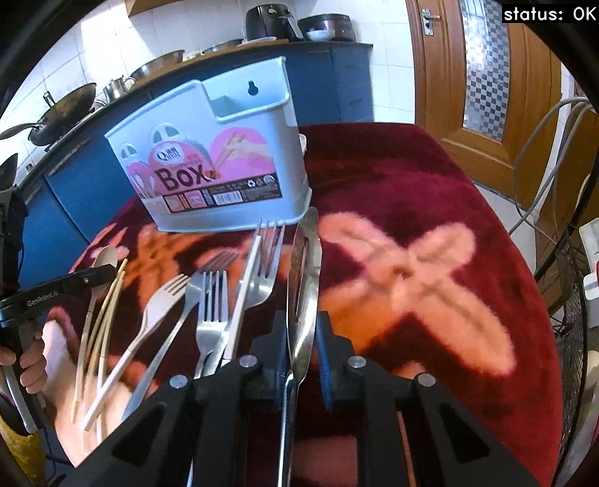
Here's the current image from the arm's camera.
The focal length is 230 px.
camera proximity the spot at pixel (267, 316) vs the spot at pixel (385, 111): The spot at pixel (267, 316)
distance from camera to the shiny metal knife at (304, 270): 5.0 inches
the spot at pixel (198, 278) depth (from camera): 6.4 inches
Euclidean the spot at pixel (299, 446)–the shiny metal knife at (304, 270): 3.7 inches
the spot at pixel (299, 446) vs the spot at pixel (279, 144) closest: The spot at pixel (299, 446)
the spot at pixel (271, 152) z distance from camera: 6.2 inches
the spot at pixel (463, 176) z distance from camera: 8.5 inches
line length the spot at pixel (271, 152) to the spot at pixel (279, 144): 0.3 inches
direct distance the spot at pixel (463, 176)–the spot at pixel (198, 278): 12.1 inches
